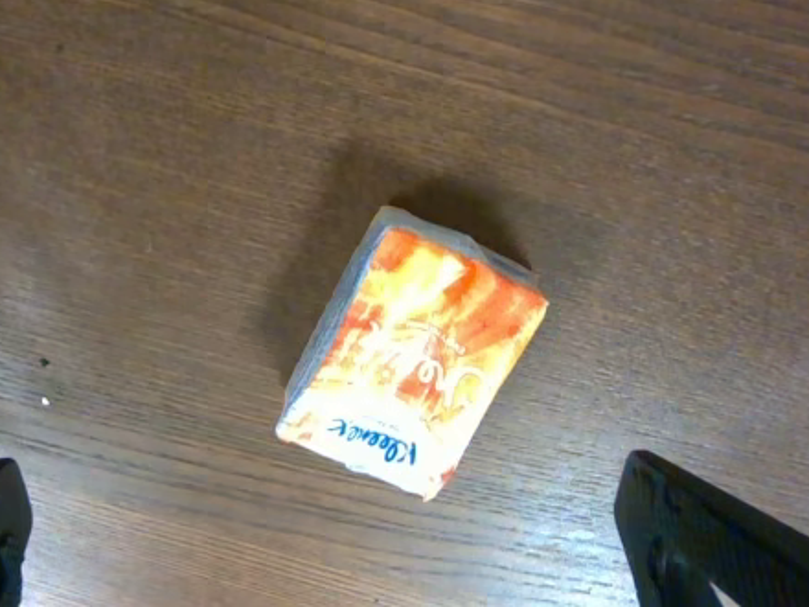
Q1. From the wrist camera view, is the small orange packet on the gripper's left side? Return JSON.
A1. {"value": false}

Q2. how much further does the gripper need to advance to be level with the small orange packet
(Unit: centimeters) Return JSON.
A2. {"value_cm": 7.3}

